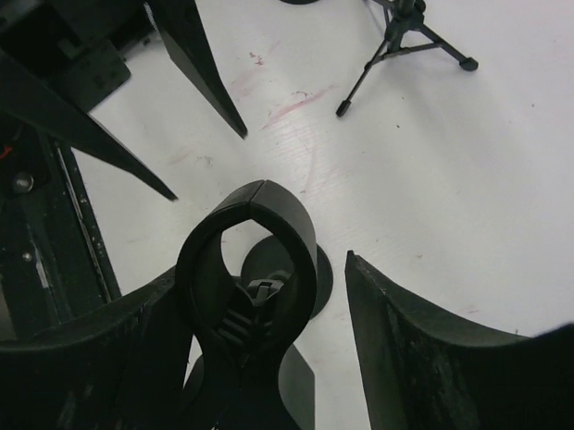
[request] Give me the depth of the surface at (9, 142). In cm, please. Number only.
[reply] 49.9
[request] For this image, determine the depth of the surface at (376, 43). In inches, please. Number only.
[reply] 18.5
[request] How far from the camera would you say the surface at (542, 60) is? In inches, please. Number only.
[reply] 17.5
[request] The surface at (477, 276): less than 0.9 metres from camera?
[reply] Yes
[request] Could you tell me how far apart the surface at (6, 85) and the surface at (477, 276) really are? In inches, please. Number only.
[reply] 17.7
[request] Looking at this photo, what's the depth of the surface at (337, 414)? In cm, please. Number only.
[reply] 41.7
